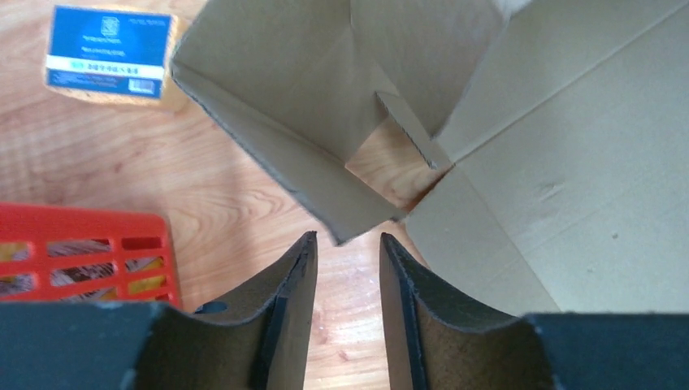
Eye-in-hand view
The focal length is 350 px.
[request] Identify whether the basket near (80, 255) is left or right of the gripper in the image. Use a full sentence.
[reply] In this image, the basket near (80, 255) sits on the gripper's left.
[request] Tell me the along-axis distance from the gripper's tips to the box near (548, 227). I need it in inches. Roughly is fine. Use a full sentence.
[reply] In the gripper's forward direction, the gap from the tips to the box near (548, 227) measures 2 inches.
[request] For alignment with the box near (548, 227), is a left correction of the hand required? Reply YES or NO.
[reply] NO.
